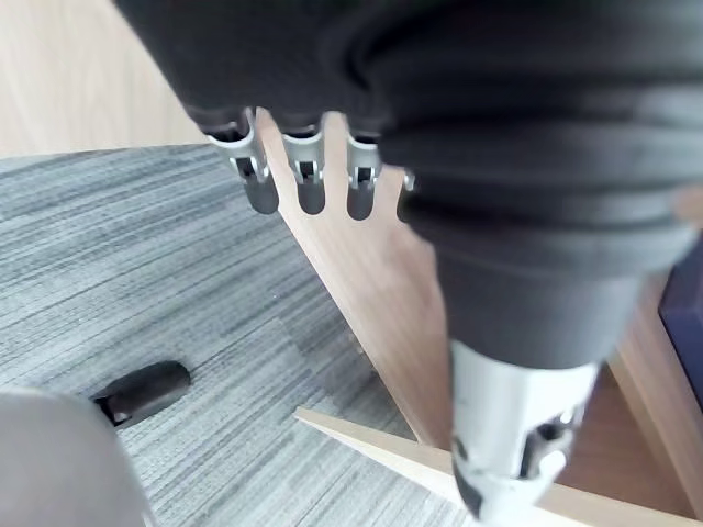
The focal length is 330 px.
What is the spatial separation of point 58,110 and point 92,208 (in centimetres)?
18.4

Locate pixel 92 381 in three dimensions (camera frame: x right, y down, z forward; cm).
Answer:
(-37.3, 15.5, 46.3)

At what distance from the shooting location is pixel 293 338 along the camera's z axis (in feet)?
2.052

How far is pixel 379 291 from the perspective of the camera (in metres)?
0.678

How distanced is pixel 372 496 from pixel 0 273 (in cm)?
69.2

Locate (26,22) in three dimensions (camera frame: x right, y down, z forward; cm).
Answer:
(-26.0, -19.4, 25.1)

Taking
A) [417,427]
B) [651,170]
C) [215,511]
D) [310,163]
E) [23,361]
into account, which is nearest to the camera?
[651,170]

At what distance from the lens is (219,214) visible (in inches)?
23.73

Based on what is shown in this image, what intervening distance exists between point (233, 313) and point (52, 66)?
15.20 inches

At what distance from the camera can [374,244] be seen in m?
0.692

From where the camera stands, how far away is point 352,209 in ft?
0.622

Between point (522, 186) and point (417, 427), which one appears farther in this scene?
point (417, 427)

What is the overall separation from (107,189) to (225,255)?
0.198m

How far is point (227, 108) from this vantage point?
8.0 cm

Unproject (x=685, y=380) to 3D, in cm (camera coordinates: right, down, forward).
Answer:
(41.4, 14.0, 41.6)

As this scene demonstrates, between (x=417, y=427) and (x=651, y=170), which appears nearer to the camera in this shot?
(x=651, y=170)

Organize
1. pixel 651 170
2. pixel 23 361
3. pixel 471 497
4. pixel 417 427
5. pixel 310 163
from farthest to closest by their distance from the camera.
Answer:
pixel 417 427 → pixel 23 361 → pixel 310 163 → pixel 471 497 → pixel 651 170

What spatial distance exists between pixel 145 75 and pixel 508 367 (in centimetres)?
45.3

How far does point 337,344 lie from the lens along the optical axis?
670mm

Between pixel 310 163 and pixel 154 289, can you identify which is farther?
pixel 154 289

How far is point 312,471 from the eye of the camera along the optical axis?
0.589 meters

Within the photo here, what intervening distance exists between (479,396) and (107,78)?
1.494 ft

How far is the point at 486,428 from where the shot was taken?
6.5cm
